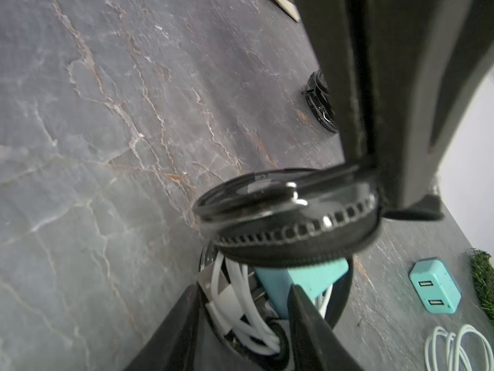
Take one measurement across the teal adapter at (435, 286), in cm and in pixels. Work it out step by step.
Real size ≈ 4.2 cm
Edge pixels: (419, 297), (452, 276)
Apparent size = sqrt((452 - 419)^2 + (297 - 276)^2) = 39 px
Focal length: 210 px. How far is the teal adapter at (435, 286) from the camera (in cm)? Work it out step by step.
Depth = focal length * real size / apparent size = 210 * 4.2 / 39 = 22.6 cm
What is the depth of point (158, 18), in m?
0.19
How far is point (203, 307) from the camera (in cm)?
10.2
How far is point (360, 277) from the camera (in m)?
0.19
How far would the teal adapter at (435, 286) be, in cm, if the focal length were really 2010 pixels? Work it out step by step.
Depth = focal length * real size / apparent size = 2010 * 4.2 / 39 = 216.5 cm
